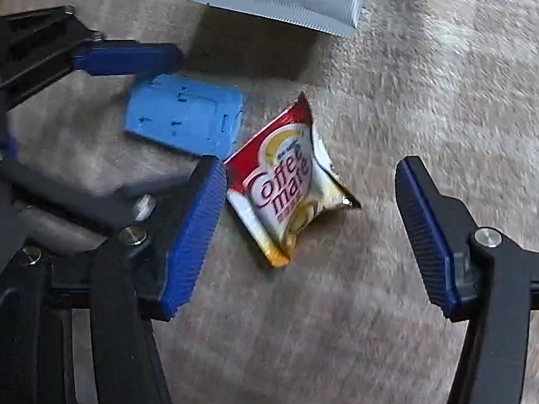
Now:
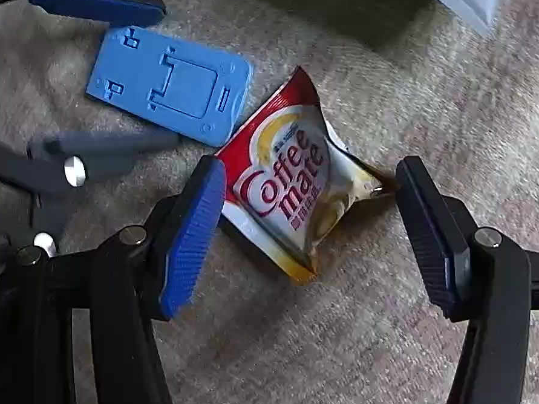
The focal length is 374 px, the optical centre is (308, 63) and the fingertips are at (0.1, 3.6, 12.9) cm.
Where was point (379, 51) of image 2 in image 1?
[296, 79]
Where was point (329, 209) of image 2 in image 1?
[303, 212]
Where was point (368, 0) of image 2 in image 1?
[276, 40]
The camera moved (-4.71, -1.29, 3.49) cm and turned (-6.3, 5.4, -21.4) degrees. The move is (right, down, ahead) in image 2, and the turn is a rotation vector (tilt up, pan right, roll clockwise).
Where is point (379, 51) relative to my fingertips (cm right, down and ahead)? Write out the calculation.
Match in image 1: (296, 79)
Lens distortion: small
With the camera's turn undone = (296, 79) rotated by (6.3, -5.4, 21.4) degrees = (264, 27)
Shift in x = 264 - 379 = -115 px
Pixels from centre = 264 - 308 = -44 px
Depth = (focal length * move right - pixels from centre * move ahead) / shift = (374 * (-4.71) - (-44) * 3.49) / (-115) = (-1761.54 - (-153.56)) / (-115) = -1607.98 / (-115) = 14.0 cm
Right of the camera = (x - centre x) * depth / focal length = (379 - 308) * 14.0 / 374 = 2.7 cm
Down from the camera = (y - centre y) * depth / focal length = (51 - 63) * 14.0 / 374 = -0.4 cm
From the fingertips = (right, down, depth) - fingertips = (2.7, -0.4, 14.0) - (0.1, 3.6, 12.9) = (2.6, -4.0, 1.1) cm
Between the fingers? no
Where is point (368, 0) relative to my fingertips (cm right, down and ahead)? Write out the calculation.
Match in image 1: (276, 40)
Lens distortion: small
With the camera's turn undone = (276, 40) rotated by (6.3, -5.4, 21.4) degrees = (259, -18)
Shift in x = 259 - 368 = -109 px
Pixels from centre = 259 - 308 = -49 px
Depth = (focal length * move right - pixels from centre * move ahead) / shift = (374 * (-4.71) - (-49) * 3.49) / (-109) = (-1761.54 - (-171.01)) / (-109) = -1590.53 / (-109) = 14.6 cm
Right of the camera = (x - centre x) * depth / focal length = (368 - 308) * 14.6 / 374 = 2.3 cm
Down from the camera = (y - centre y) * depth / focal length = (0 - 63) * 14.6 / 374 = -2.5 cm
From the fingertips = (right, down, depth) - fingertips = (2.3, -2.5, 14.6) - (0.1, 3.6, 12.9) = (2.2, -6.1, 1.7) cm
Between the fingers? no
